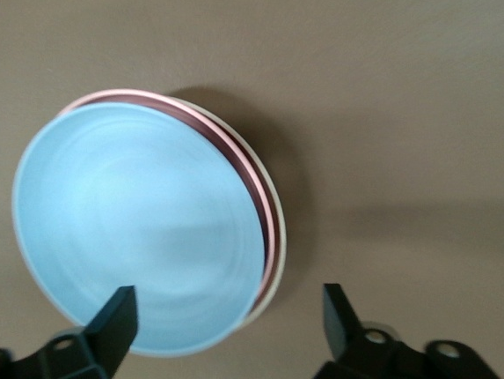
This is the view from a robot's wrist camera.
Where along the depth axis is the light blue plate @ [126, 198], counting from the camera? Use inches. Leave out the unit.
10.2

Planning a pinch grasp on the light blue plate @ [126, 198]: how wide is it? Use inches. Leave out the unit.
7.3

